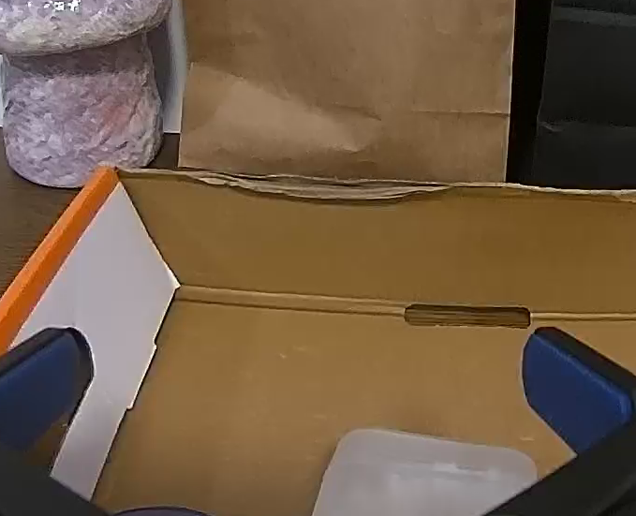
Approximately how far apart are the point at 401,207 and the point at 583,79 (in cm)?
14.0

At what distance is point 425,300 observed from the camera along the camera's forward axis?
0.33 meters

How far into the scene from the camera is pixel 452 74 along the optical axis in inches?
15.42

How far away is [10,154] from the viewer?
1.406 feet

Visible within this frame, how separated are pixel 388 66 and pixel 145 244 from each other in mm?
179

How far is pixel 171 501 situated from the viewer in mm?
239

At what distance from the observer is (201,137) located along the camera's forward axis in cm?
44.2

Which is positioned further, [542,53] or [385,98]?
[385,98]

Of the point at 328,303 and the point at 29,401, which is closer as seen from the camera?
the point at 29,401

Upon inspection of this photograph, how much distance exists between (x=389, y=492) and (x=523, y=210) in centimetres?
14.6

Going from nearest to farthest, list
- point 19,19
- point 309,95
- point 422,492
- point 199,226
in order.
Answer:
1. point 422,492
2. point 199,226
3. point 19,19
4. point 309,95

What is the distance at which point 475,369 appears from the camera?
297 mm

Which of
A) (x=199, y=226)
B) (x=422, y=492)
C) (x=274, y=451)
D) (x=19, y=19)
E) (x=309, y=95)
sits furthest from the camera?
(x=309, y=95)

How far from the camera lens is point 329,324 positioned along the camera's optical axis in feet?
1.05

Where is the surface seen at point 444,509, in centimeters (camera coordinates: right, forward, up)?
(3.6, 19.1, -7.3)

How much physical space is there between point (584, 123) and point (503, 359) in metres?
0.15

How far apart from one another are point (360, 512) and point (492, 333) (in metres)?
0.14

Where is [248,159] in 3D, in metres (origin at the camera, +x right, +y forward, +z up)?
(-0.043, 0.434, 0.061)

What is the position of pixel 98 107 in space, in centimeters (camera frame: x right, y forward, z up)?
(-13.3, 40.3, 8.9)

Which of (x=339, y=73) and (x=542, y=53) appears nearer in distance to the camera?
(x=542, y=53)

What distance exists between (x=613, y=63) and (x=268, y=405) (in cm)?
25.0

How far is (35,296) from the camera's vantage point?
0.23 metres

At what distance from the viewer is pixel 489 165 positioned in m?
0.41
